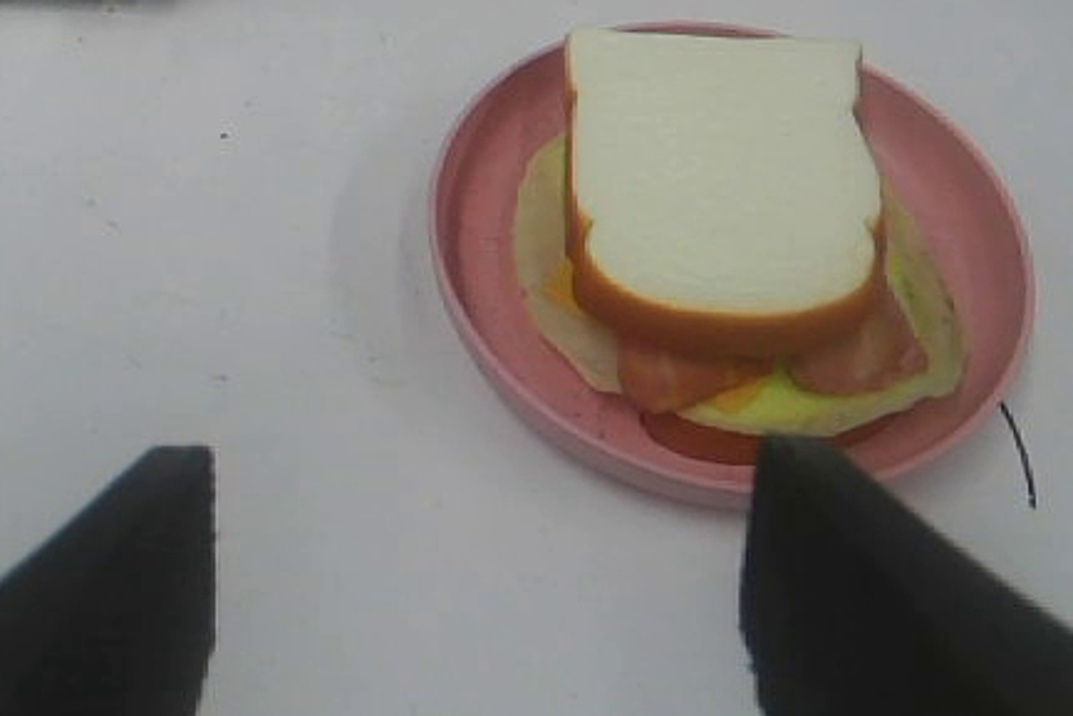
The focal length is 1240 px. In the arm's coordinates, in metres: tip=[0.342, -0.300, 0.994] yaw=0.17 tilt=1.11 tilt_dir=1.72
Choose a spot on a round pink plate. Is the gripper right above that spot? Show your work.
Round pink plate: pixel (491, 194)
Spot straight below the gripper: below the image
Offset right in the image ~ 0.020 m
Offset up in the image ~ 0.250 m
Image right, in the arm's axes = (cos(yaw), sin(yaw)) = (cos(0.17), sin(0.17)) = (0.986, 0.169)
Image up, in the arm's axes = (-sin(yaw), cos(yaw)) = (-0.169, 0.986)
Move = offset right * image right + offset up * image up = 0.020 * (0.986, 0.169) + 0.250 * (-0.169, 0.986) = (-0.023, 0.250) m
Goal = tip + move = (0.342, -0.300) + (-0.023, 0.250) = (0.319, -0.050) m
Length of the move = sqrt((-0.023)**2 + 0.250**2) = 0.251 m
Lined up (within 0.02 m)? 0.251 >= 0.02, so no
